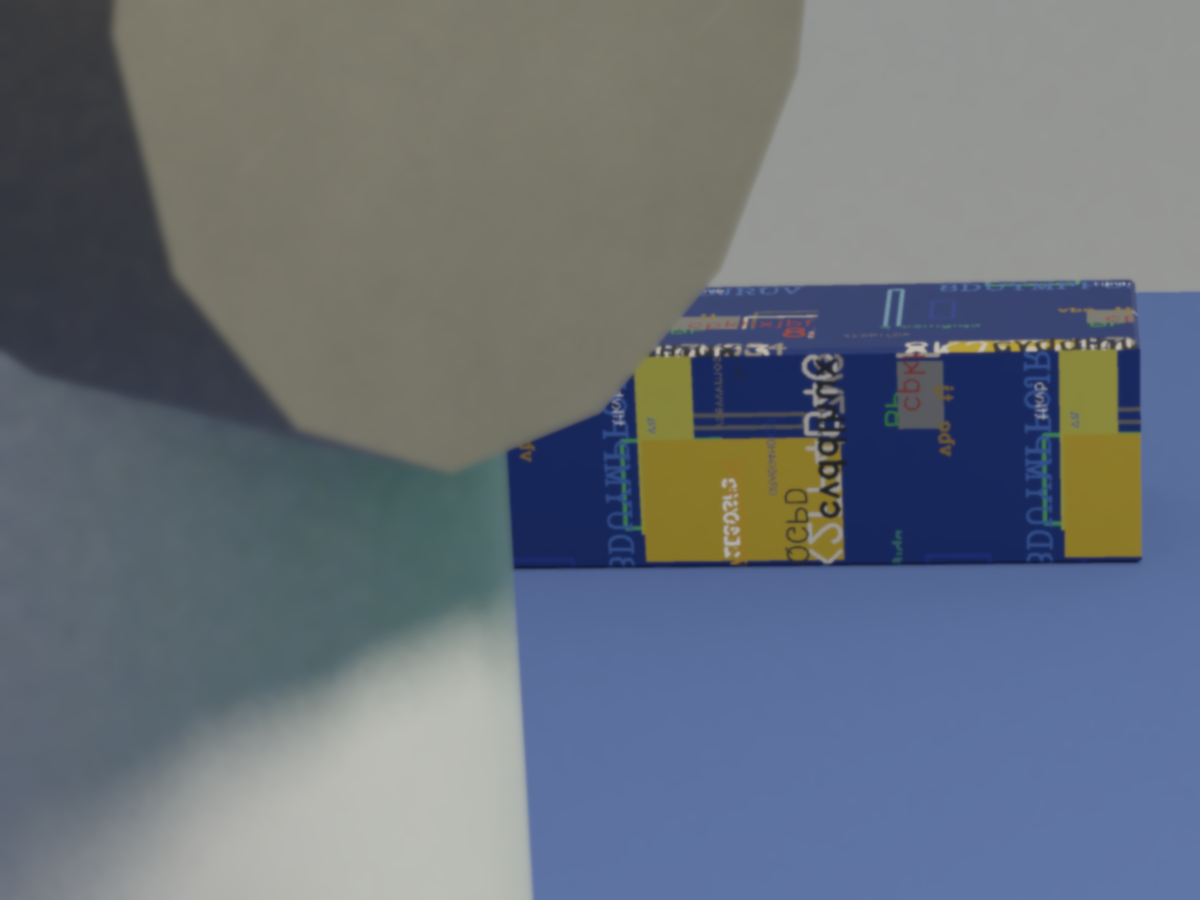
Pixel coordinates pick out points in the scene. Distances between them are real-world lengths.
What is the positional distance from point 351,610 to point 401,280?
0.037 metres

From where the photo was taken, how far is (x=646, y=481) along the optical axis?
65.7 cm

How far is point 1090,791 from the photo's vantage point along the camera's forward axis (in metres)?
0.566

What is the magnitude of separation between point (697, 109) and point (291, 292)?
0.174 ft

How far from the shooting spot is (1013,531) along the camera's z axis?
65.3 cm

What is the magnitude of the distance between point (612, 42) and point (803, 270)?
2893 mm

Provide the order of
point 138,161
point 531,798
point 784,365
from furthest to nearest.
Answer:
point 784,365, point 531,798, point 138,161

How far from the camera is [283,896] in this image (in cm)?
35.7

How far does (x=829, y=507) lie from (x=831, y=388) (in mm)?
20

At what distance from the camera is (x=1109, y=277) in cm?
316.9

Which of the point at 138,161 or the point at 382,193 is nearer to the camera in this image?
the point at 138,161

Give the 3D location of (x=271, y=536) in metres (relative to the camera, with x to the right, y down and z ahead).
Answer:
(-0.028, 0.007, 0.347)

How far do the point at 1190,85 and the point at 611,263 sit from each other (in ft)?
11.434

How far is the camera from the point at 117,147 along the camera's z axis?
11.96 inches

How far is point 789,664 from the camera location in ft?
2.028

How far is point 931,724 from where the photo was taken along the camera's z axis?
592mm

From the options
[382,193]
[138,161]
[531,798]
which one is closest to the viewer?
[138,161]

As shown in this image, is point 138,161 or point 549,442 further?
point 549,442

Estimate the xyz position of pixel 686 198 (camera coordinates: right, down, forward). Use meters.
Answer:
(0.008, -0.022, 0.356)

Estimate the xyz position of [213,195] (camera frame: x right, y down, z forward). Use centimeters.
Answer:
(-2.9, -1.9, 30.9)

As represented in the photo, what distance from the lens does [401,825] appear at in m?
0.362

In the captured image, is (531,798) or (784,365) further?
(784,365)

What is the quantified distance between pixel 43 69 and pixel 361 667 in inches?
2.82
